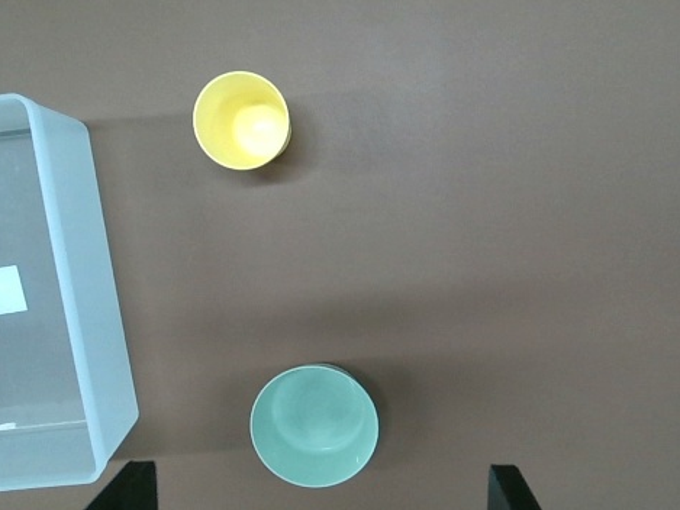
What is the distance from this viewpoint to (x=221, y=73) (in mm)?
529

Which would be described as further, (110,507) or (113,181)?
(113,181)

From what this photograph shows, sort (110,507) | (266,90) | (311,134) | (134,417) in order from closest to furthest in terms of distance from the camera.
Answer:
(110,507) → (266,90) → (311,134) → (134,417)

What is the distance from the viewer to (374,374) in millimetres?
561

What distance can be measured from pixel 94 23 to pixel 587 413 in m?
0.607

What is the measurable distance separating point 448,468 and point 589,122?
0.368 metres

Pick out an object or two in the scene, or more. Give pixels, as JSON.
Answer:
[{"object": "clear plastic bin", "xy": [96, 299]}]

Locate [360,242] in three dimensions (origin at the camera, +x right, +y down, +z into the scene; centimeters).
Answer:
(2.0, -1.2, 54.3)

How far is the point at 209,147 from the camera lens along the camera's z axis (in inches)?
19.22

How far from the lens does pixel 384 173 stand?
0.532 m

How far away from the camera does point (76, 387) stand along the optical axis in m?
0.577

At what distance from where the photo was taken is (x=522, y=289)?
0.539 metres

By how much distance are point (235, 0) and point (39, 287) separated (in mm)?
336

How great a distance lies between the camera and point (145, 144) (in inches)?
21.37

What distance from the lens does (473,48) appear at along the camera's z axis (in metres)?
0.512

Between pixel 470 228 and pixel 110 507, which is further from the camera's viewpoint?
pixel 470 228

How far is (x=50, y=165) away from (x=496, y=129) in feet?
1.266

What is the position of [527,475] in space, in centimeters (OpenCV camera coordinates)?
(19.2, 22.7, 56.5)
